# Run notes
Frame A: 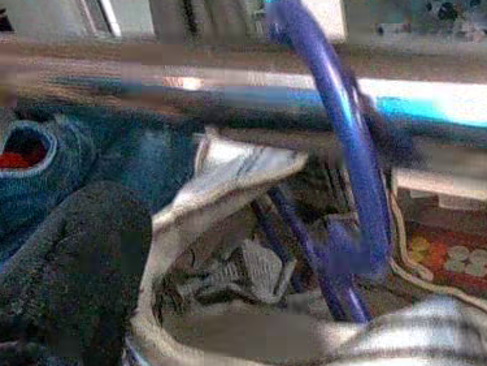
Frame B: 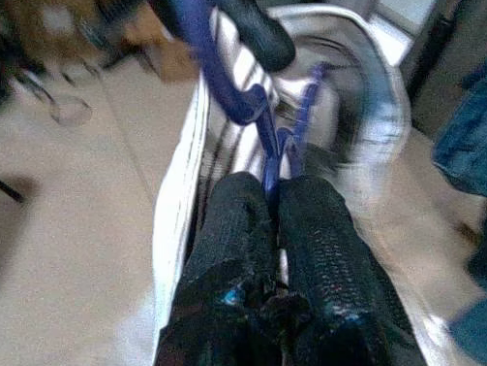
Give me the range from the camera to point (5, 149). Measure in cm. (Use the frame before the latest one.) Approx. 22.6 cm
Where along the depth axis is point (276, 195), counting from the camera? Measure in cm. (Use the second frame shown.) Approx. 9.2 cm
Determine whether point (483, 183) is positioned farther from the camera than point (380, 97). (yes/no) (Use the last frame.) Yes
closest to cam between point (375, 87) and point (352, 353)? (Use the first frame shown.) Point (375, 87)
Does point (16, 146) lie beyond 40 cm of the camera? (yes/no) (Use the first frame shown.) No
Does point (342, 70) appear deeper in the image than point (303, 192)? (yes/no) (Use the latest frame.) Yes
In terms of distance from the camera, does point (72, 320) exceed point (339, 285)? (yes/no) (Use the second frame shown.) Yes
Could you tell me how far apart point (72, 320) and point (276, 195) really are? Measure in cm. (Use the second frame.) Approx. 88.9 cm
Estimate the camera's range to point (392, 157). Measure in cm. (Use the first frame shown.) Approx. 8.2 cm
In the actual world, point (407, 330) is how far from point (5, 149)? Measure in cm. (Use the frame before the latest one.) Approx. 18.5 cm
